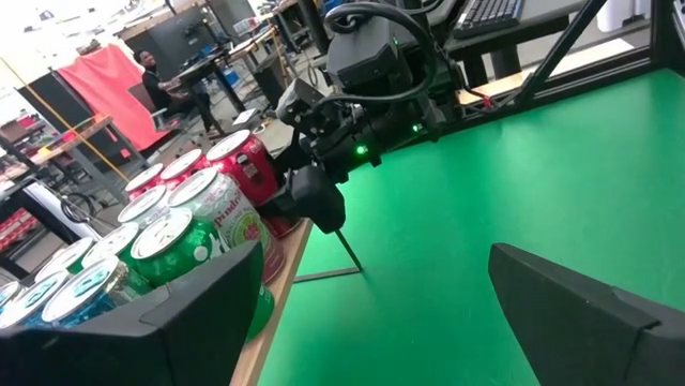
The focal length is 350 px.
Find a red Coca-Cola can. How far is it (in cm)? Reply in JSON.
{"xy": [146, 180], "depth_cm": 40.3}
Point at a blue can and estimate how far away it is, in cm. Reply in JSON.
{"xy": [108, 284], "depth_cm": 22.1}
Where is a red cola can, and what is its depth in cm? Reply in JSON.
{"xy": [239, 156], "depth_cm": 35.8}
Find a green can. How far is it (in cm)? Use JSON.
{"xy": [179, 241], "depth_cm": 24.9}
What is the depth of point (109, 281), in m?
0.223
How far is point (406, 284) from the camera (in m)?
0.472
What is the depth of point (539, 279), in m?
0.082
